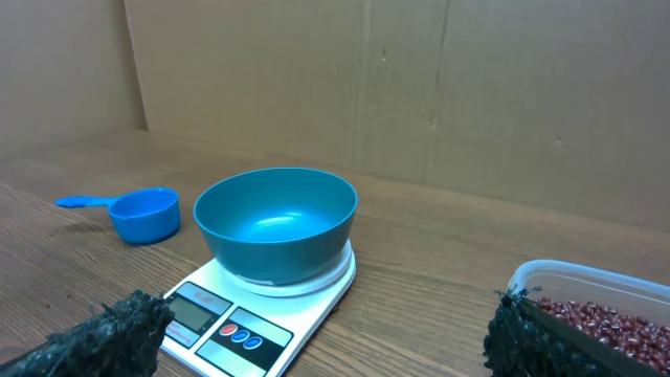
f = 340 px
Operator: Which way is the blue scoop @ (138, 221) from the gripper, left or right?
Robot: left
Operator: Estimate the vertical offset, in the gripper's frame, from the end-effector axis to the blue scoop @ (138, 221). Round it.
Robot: 15 cm down
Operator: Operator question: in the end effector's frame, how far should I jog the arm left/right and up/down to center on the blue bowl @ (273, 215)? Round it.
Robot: 8 cm to the left, 14 cm down
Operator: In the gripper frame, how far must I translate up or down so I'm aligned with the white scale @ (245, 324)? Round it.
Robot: 17 cm down
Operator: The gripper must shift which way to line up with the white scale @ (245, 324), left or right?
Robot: left
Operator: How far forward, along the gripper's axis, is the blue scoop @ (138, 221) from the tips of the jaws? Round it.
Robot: 30 cm
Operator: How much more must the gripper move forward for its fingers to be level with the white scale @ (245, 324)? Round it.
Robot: 16 cm
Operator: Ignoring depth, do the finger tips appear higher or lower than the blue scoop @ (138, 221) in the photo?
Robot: lower
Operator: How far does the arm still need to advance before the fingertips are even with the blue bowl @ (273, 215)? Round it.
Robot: 31 cm
